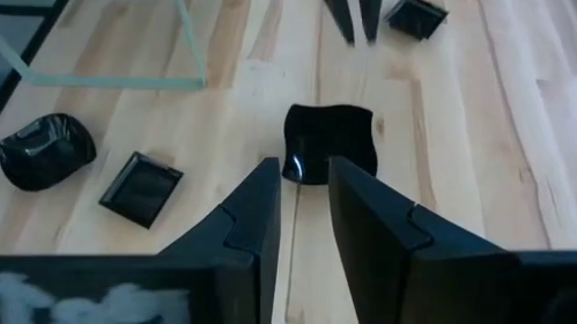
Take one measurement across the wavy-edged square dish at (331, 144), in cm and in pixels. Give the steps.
Real size: about 8.7 cm
Opposite edges: (285, 144), (372, 144)
Apparent size = 372 - 285 = 87 px
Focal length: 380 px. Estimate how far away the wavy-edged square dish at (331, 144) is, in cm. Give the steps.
Depth = focal length * real size / apparent size = 380 * 8.7 / 87 = 38.0 cm
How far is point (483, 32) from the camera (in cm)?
47.4
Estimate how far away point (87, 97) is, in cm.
45.2
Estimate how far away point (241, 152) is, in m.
0.401
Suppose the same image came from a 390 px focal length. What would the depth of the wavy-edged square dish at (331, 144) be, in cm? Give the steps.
Depth = focal length * real size / apparent size = 390 * 8.7 / 87 = 39.0 cm
